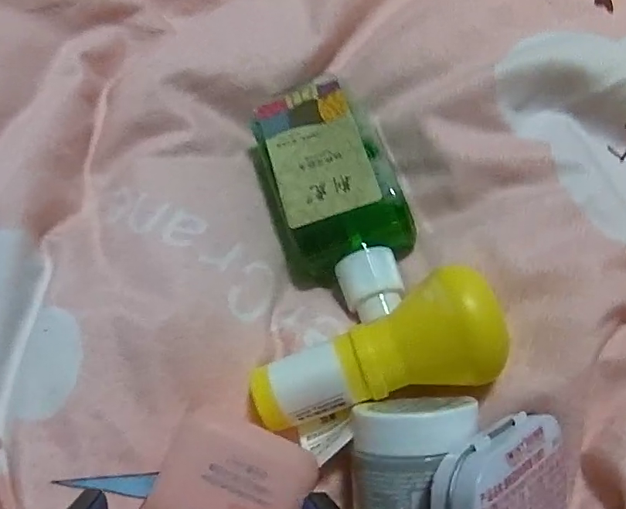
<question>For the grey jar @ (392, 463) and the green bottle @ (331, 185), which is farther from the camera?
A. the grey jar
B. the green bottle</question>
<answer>B.</answer>
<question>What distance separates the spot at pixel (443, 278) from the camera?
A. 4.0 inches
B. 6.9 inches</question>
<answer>B.</answer>
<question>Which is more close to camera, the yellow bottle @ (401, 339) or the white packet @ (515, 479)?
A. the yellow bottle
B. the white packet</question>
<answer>B.</answer>
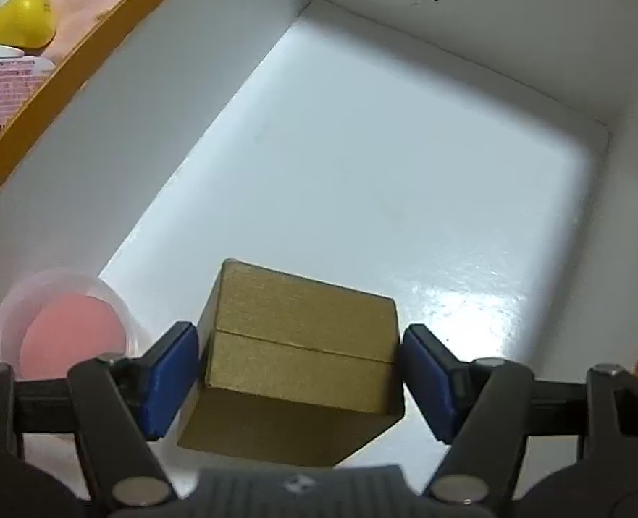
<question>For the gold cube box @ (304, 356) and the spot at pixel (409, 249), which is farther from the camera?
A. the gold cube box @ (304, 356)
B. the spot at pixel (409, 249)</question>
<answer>B.</answer>
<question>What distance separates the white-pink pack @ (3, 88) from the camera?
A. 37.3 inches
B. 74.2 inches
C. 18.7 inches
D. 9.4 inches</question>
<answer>D.</answer>
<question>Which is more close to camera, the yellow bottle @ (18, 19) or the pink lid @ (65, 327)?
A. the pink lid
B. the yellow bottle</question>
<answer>A.</answer>
